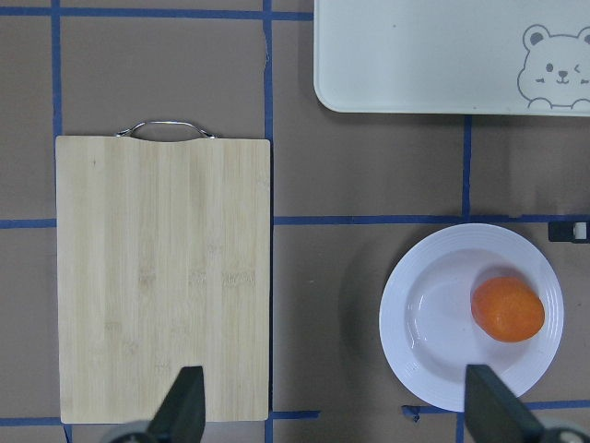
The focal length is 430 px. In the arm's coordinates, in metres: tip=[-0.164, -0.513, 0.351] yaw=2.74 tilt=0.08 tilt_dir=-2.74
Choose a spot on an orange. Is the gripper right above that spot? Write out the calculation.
Orange: at (507, 308)
Spot straight below the gripper: (291, 256)
Offset right in the picture ≈ 0.232 m
Offset up in the picture ≈ -0.053 m
Picture right, in the arm's axes = (cos(yaw), sin(yaw)) = (cos(2.74), sin(2.74)) = (-0.920, 0.391)
Picture up, in the arm's axes = (-sin(yaw), cos(yaw)) = (-0.391, -0.920)
Move = offset right × picture right + offset up × picture up = 0.232 × (-0.920, 0.391) + (-0.053) × (-0.391, -0.920) = (-0.193, 0.139) m
Goal = tip + move = (-0.164, -0.513) + (-0.193, 0.139) = (-0.357, -0.374) m
Length of the move = √((-0.193)² + 0.139²) = 0.238 m
Lined up (within 0.02 m)? 0.238 ≥ 0.02, so no
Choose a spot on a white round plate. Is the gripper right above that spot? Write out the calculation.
White round plate: at (430, 336)
Spot straight below the gripper: (291, 256)
Offset right in the picture ≈ 0.170 m
Offset up in the picture ≈ -0.101 m
Picture right, in the arm's axes = (cos(yaw), sin(yaw)) = (cos(2.74), sin(2.74)) = (-0.920, 0.391)
Picture up, in the arm's axes = (-sin(yaw), cos(yaw)) = (-0.391, -0.920)
Move = offset right × picture right + offset up × picture up = 0.170 × (-0.920, 0.391) + (-0.101) × (-0.391, -0.920) = (-0.117, 0.159) m
Goal = tip + move = (-0.164, -0.513) + (-0.117, 0.159) = (-0.281, -0.354) m
Length of the move = √((-0.117)² + 0.159²) = 0.197 m
Lined up (within 0.02 m)? 0.197 ≥ 0.02, so no
